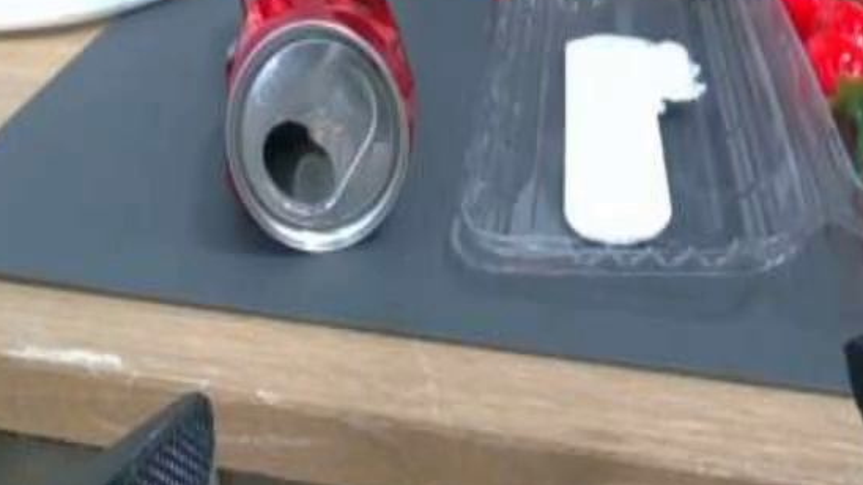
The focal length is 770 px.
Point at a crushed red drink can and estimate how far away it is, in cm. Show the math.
Pixel: (322, 77)
Edges: (232, 55), (408, 64)
Span in pixels = √((408 − 232)² + (64 − 55)²) = 176 px
True span ≈ 5.1 cm
Depth = focal length × true span / span in pixels = 770 × 5.1 / 176 = 22.3 cm
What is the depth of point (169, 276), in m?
0.231
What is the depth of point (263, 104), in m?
0.221
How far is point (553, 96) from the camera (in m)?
0.304
